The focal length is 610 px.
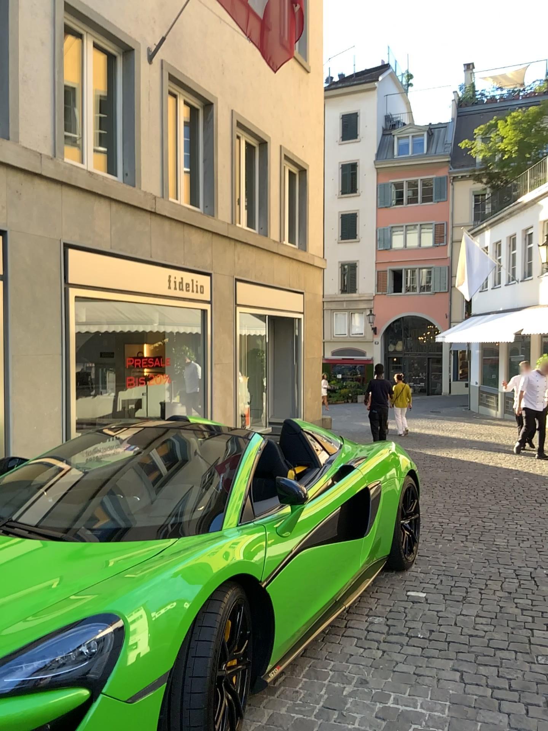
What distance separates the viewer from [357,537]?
3576 mm

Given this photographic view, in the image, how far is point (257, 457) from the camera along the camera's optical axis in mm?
2889

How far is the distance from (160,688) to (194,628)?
0.22 m

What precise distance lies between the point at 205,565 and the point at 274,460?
2.72 feet

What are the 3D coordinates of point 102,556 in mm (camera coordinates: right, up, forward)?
(-608, -712, 2174)

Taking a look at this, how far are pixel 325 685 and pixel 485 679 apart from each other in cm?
73

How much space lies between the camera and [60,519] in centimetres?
248

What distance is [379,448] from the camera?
4.27 m

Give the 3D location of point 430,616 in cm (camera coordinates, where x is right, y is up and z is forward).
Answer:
(91, -150, 352)

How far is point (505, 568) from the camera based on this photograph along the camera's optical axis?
4.44 meters

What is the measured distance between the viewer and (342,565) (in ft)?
10.8

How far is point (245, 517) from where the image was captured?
2658 mm

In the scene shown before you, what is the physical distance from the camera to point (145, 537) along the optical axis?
2.35m

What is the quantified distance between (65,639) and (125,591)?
228 millimetres

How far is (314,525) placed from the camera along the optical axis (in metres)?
3.02

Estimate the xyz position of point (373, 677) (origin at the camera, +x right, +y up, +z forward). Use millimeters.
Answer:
(467, -1475, 2812)
